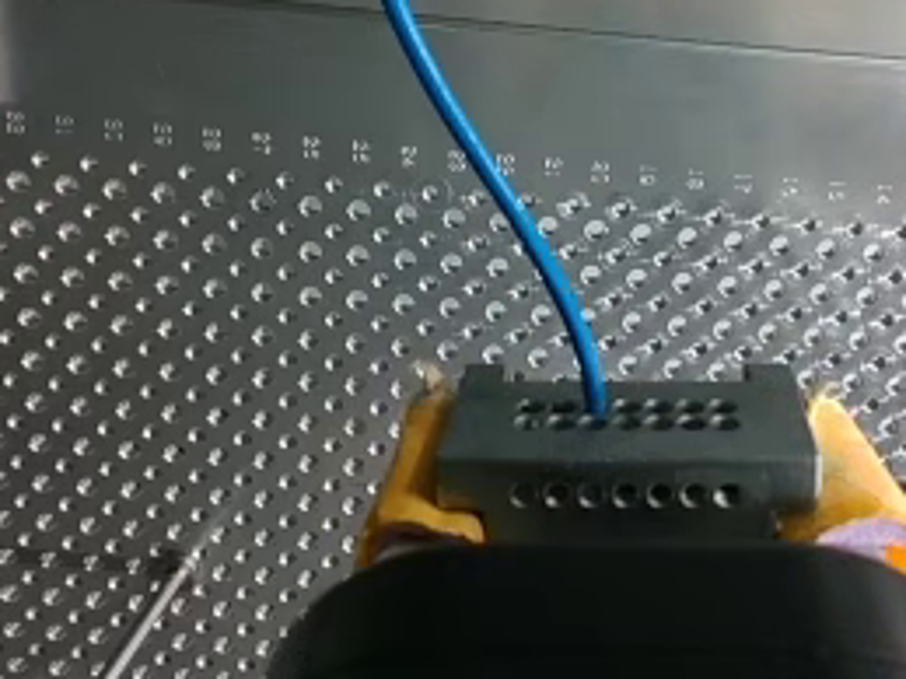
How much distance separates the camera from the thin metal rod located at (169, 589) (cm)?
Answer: 47.5 cm
